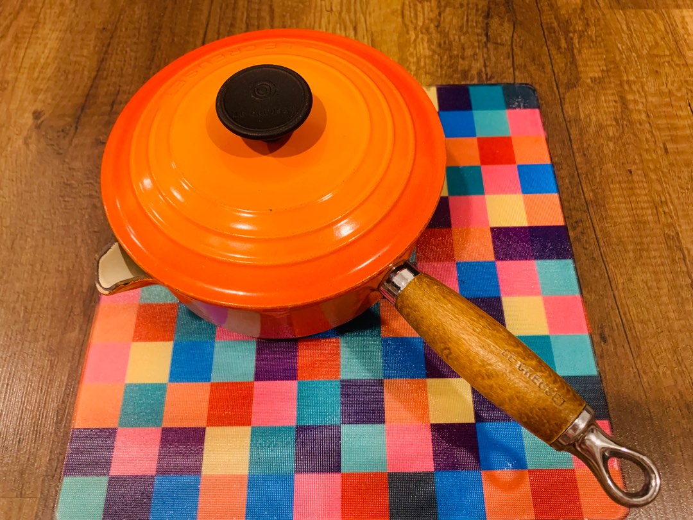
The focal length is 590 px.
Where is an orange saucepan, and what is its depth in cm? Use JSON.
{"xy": [313, 213], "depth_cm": 31.7}
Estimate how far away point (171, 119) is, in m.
0.342
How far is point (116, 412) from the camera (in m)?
0.411
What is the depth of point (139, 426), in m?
0.407
